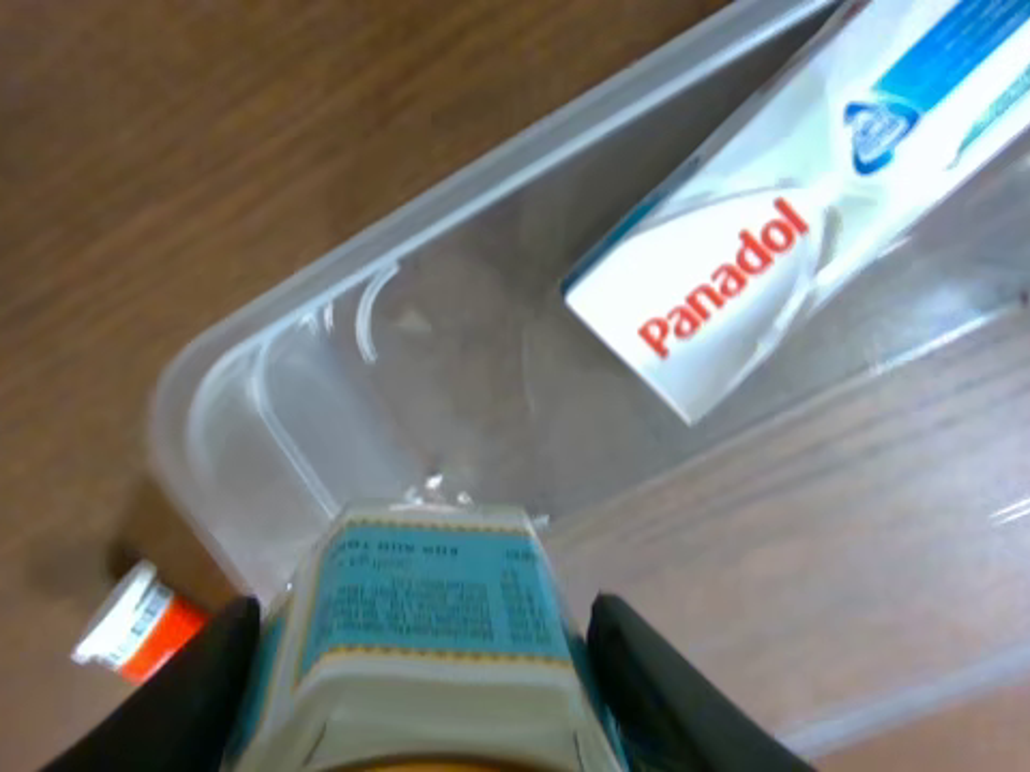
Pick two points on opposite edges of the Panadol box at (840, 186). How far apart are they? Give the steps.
True span ≈ 4.9 cm
Opposite edges: (759, 95), (890, 242)
Span in pixels = √((890 − 759)² + (242 − 95)²) = 197 px
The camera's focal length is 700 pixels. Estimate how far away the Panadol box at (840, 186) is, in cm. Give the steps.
Depth = focal length × true span / span in pixels = 700 × 4.9 / 197 = 17.4 cm
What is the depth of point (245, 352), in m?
0.223
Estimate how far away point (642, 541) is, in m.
0.241
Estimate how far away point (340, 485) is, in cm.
23.7
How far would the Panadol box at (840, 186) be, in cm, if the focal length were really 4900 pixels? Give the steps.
Depth = focal length × true span / span in pixels = 4900 × 4.9 / 197 = 121.9 cm
